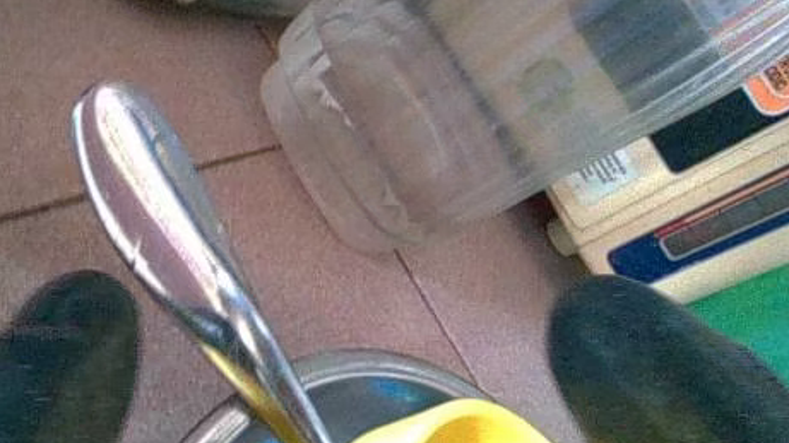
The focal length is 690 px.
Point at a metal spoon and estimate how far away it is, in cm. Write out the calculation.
Pixel: (144, 183)
Endpoints: (94, 88), (260, 418)
Span in the image = sqrt((260 - 94)^2 + (418 - 88)^2) = 369 px
Actual span ≈ 5.9 cm
Depth = focal length * actual span / span in the image = 690 * 5.9 / 369 = 11.0 cm
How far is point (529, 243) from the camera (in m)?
0.295
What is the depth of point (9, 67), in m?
0.155
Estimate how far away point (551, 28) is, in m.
0.169
